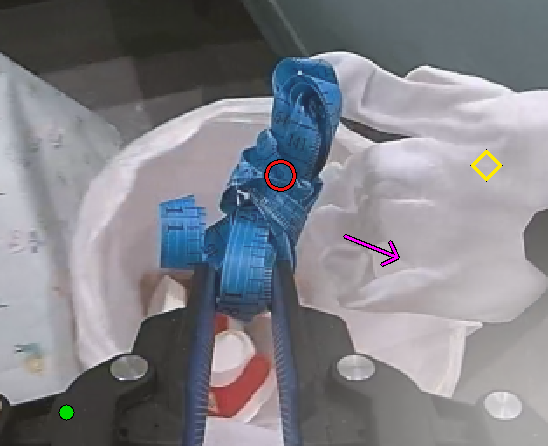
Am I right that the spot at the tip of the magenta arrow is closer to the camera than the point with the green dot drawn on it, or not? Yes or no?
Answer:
no
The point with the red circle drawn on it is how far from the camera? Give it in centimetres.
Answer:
about 13.3 cm
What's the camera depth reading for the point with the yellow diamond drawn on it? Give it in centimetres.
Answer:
about 14.1 cm
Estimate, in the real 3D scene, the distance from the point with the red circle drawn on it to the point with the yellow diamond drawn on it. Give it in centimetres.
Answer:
about 6.6 cm
